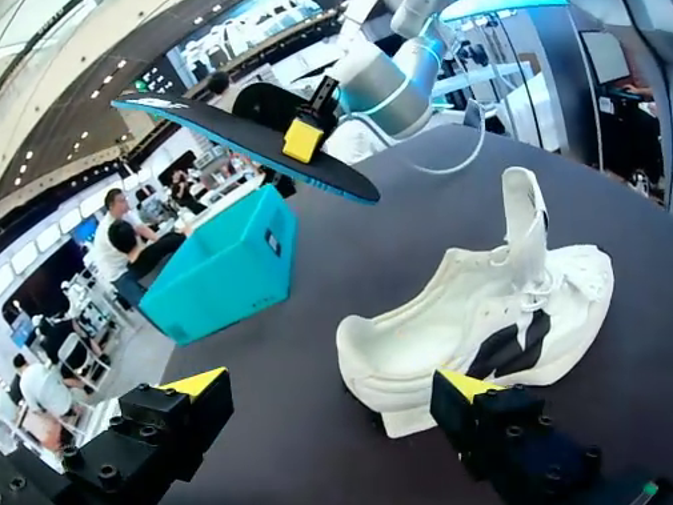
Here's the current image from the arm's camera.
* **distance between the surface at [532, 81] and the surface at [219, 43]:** 6.297 meters
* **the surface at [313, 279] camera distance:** 0.513 meters
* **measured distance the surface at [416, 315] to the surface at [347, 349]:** 0.071 meters
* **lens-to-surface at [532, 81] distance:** 1.490 meters
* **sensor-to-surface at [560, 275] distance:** 0.171 meters
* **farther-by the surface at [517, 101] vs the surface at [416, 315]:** 1.262 meters
